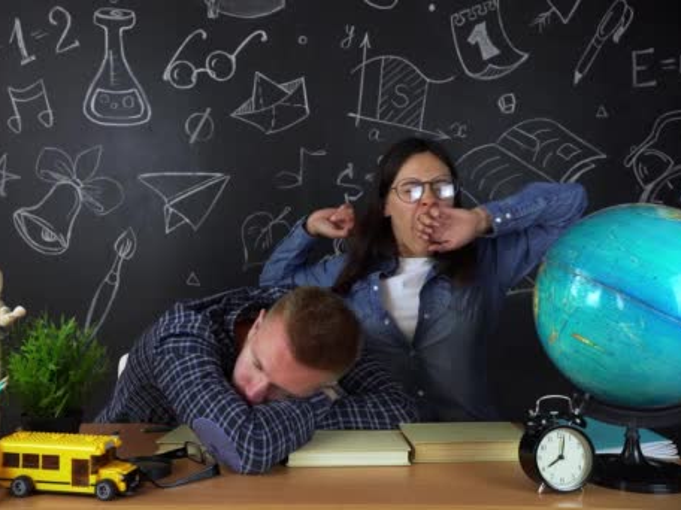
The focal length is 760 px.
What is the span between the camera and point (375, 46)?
333 centimetres

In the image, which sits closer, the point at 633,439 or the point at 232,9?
the point at 633,439

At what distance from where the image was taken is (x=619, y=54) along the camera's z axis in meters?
3.29

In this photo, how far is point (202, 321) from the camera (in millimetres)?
1755

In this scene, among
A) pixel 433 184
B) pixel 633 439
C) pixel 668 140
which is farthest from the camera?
pixel 668 140

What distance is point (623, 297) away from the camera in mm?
1360

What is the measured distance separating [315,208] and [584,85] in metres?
1.26

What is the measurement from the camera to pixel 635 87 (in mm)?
3288

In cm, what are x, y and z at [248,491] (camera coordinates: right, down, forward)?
(-17, 43, 138)

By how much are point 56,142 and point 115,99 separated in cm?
32

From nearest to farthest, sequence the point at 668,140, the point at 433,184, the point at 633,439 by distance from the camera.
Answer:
the point at 633,439 → the point at 433,184 → the point at 668,140

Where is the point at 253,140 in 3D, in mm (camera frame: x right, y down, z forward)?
(-381, -498, 3327)

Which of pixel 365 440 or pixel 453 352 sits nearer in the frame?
pixel 365 440

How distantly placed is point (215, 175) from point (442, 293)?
50.4 inches

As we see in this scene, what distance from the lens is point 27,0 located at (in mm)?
3269

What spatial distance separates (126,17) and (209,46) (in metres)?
0.39

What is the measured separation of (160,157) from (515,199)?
1615 mm

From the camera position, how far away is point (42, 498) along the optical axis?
4.35 ft

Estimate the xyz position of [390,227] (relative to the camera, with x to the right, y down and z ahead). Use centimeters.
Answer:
(18, -10, 271)

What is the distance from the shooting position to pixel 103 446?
135 cm

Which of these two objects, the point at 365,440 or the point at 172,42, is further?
the point at 172,42

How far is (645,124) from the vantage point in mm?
3295

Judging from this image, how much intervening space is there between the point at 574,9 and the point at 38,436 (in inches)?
111
